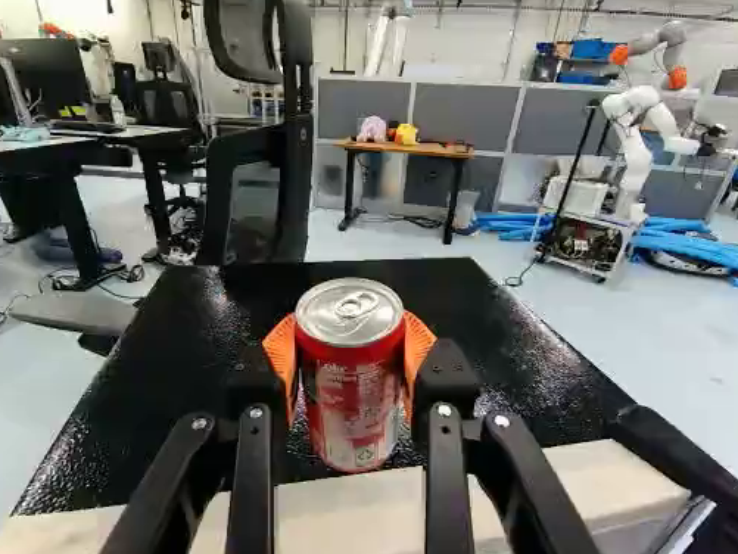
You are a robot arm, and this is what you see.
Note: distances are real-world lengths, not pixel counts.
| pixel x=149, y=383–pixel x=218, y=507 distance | 13.5 centimetres |
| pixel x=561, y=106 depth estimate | 282.1 centimetres |
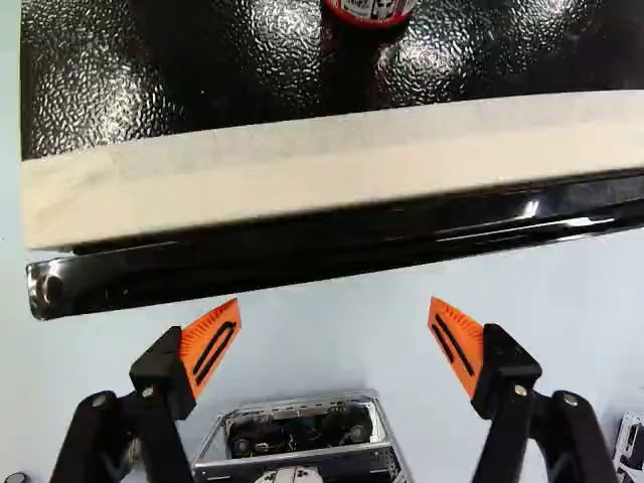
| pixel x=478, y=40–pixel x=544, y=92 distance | 5.1 centimetres |
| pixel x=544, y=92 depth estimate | 14.3 centimetres |
